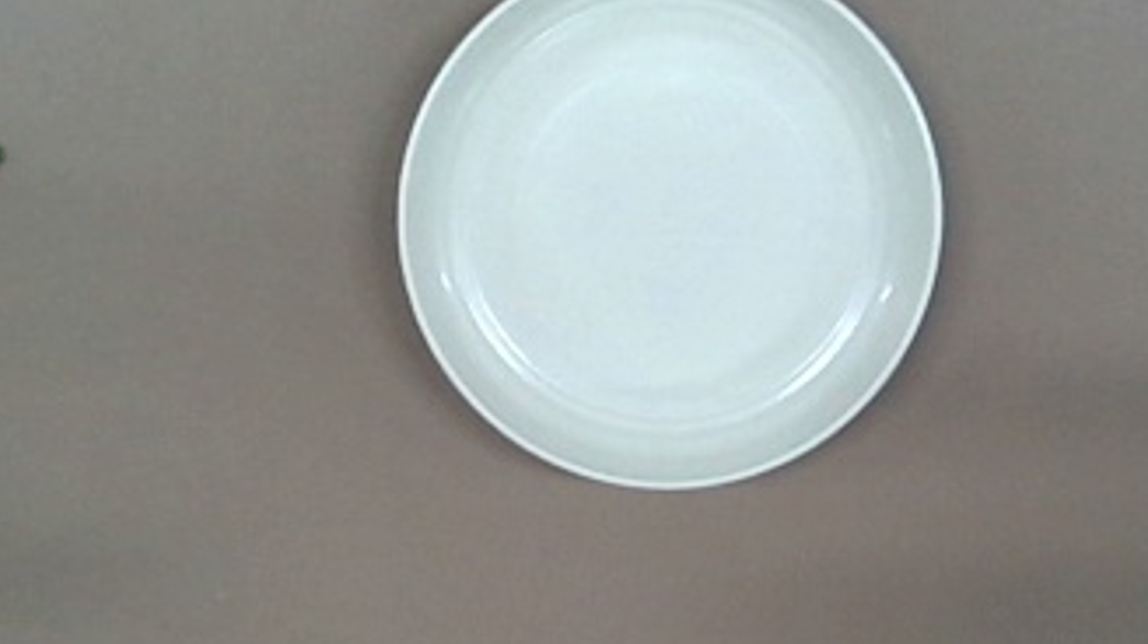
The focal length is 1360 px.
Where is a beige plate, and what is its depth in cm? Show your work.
Location: (666, 215)
Edge pixels: (397, 217), (943, 217)
Size in the image = 943 - 397 = 546 px
Physical size ≈ 19.9 cm
Distance from the camera = focal length × physical size / size in the image = 1360 × 19.9 / 546 = 49.6 cm
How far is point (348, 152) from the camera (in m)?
0.507
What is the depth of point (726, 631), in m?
0.563
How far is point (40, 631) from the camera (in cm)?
55.8
